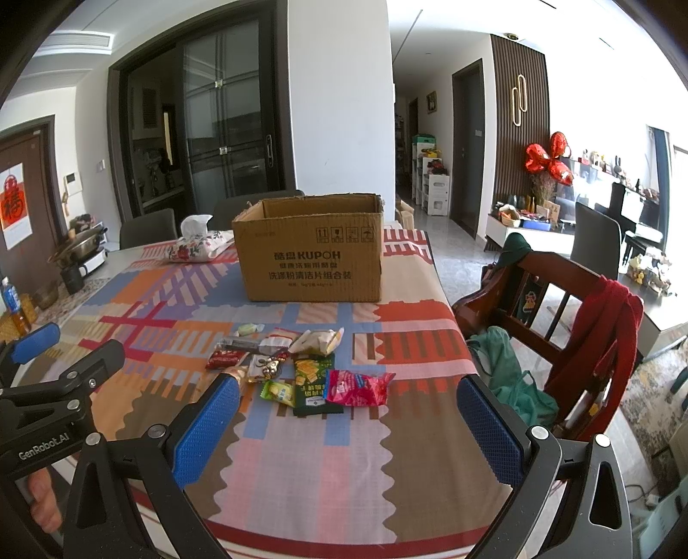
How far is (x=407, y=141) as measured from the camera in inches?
164.98

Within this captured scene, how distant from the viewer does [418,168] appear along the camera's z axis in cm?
376.2

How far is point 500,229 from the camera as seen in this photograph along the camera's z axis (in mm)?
2030

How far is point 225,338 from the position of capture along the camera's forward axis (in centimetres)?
34.9

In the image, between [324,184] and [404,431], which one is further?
[324,184]

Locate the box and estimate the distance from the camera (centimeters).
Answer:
[312, 254], 39.1 centimeters

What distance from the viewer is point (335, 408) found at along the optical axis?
0.264m

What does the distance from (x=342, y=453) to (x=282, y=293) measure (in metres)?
0.284

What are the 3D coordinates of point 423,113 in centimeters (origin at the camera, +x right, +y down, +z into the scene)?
(137.2, -331.1, 384.7)

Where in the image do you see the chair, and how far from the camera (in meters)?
(538, 301), 0.476 meters

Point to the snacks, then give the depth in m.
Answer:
[301, 366], 0.308 m

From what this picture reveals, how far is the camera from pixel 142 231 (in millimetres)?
929

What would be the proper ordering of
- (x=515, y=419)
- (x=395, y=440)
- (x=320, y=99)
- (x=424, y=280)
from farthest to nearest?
(x=320, y=99)
(x=424, y=280)
(x=395, y=440)
(x=515, y=419)

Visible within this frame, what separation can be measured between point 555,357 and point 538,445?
542 mm

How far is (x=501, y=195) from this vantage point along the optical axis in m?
2.153

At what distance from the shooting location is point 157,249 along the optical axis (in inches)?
29.78

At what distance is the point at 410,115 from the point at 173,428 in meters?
5.418

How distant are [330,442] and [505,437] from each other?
208 mm

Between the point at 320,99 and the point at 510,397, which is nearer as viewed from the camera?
the point at 510,397

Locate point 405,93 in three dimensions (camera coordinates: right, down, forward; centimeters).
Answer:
(111.2, -388.0, 391.8)
